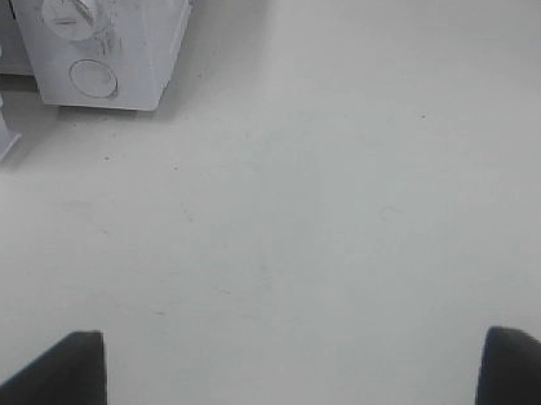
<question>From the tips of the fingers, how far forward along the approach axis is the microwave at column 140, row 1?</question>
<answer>375 millimeters in the pointing direction.</answer>
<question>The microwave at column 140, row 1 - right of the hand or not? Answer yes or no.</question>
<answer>no</answer>
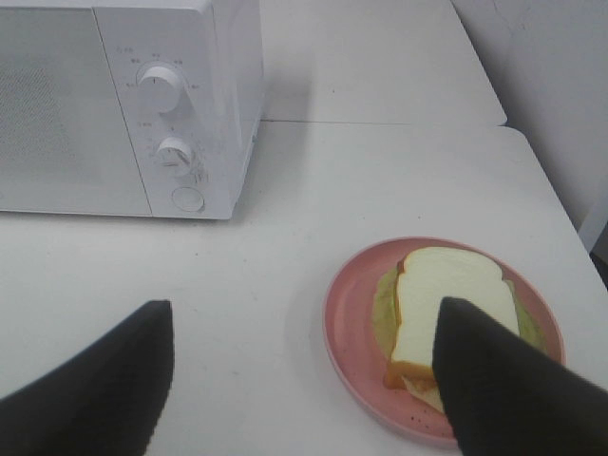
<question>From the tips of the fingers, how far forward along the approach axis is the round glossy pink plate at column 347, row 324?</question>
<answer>278 millimeters in the pointing direction.</answer>
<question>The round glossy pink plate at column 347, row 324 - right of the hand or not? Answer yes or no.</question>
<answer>yes</answer>
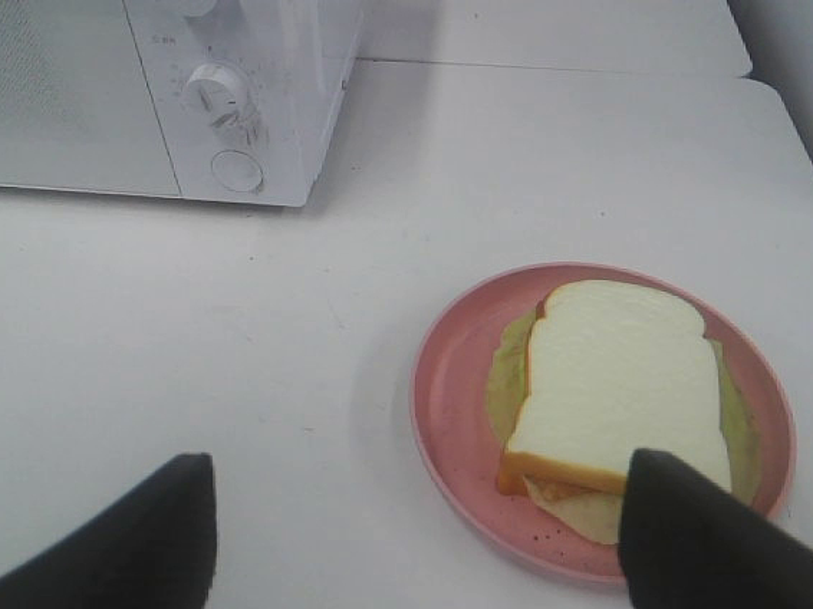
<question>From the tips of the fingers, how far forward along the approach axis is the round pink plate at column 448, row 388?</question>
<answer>284 millimeters in the pointing direction.</answer>
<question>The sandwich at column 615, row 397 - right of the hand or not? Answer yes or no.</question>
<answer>yes</answer>
